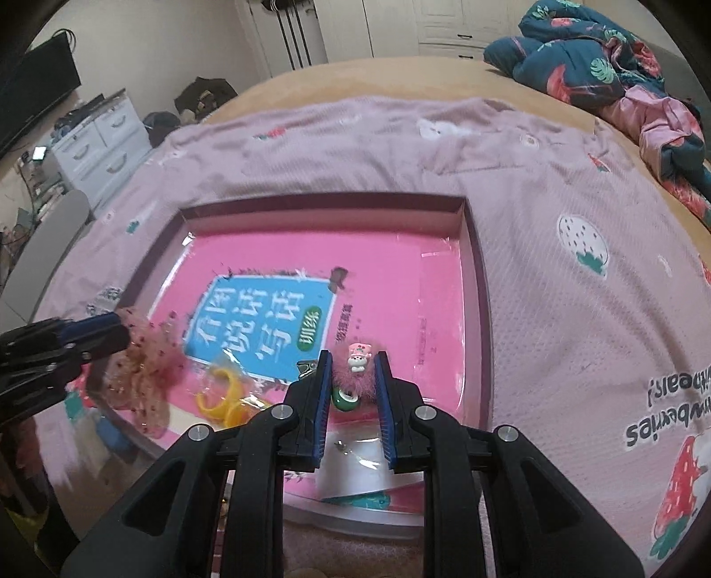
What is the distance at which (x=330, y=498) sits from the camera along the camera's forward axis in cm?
12.1

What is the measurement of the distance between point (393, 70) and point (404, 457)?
3.572ft

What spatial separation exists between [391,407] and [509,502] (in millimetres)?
50

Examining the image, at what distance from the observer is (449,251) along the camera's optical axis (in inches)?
8.37

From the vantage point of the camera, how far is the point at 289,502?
0.396 feet

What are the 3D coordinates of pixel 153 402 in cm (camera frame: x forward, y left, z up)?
(15.0, 14.8, -8.1)

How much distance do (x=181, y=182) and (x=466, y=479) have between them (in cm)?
49.1

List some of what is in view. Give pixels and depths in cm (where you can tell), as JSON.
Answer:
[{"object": "pink book", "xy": [400, 276], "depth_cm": 20.5}, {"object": "green bead", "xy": [345, 397], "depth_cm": 12.3}, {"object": "shallow tray", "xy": [473, 249], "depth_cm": 17.6}, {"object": "fluffy pink hair clip", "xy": [356, 369], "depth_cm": 12.8}, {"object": "pink speckled mesh bow", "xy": [142, 378]}, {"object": "crumpled blue floral quilt", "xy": [600, 54]}]

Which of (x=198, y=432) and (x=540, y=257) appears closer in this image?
(x=198, y=432)

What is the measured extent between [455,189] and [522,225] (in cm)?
7.8

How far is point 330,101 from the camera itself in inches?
20.93

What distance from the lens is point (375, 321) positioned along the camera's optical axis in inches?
7.32

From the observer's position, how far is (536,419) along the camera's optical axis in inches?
4.86

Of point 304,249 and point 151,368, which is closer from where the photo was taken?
point 151,368

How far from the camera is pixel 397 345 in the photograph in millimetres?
174

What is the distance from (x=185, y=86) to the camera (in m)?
1.412

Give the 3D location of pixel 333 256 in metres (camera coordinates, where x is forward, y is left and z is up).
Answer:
(0.227, 0.017, 0.030)
